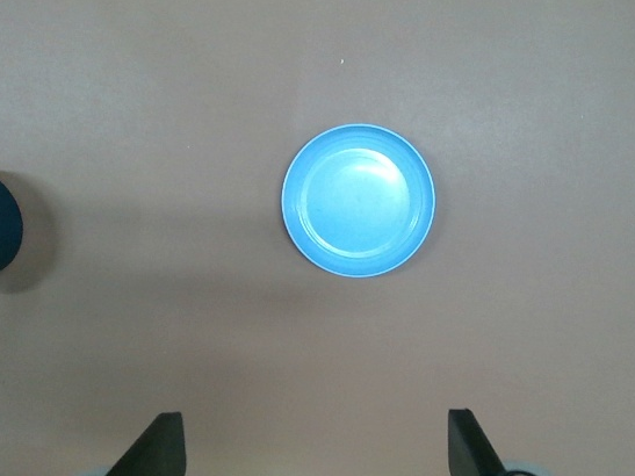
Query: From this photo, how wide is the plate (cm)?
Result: 20 cm.
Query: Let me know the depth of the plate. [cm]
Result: 60 cm.
